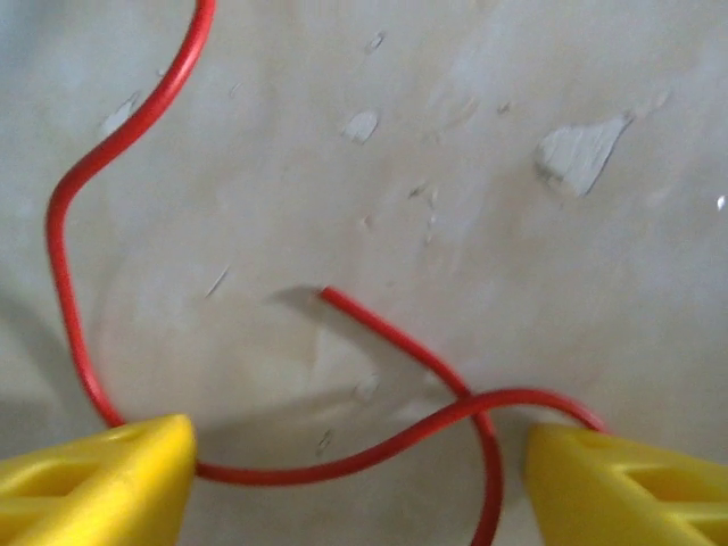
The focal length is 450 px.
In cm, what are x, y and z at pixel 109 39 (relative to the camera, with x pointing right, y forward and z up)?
(-5.4, 9.6, 5.2)

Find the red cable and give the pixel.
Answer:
(387,446)

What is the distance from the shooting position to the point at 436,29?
8.6cm

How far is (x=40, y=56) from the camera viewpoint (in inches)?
3.91

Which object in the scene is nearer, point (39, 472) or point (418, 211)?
point (39, 472)

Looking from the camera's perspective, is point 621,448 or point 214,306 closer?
point 621,448

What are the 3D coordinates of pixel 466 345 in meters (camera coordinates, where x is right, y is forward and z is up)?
(0.023, 0.092, -0.014)

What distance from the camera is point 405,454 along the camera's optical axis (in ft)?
0.320

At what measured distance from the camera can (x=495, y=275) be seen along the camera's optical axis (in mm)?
90

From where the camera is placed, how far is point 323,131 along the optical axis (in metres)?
0.092

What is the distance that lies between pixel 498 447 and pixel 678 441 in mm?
35

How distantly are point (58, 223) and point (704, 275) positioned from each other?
0.450 feet

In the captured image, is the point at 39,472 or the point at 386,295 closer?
the point at 39,472

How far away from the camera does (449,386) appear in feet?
0.307

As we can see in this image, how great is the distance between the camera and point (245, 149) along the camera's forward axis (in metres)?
0.095

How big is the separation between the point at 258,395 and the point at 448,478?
0.046 meters

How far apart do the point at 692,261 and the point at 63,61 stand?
137mm

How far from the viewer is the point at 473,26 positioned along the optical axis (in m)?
0.085
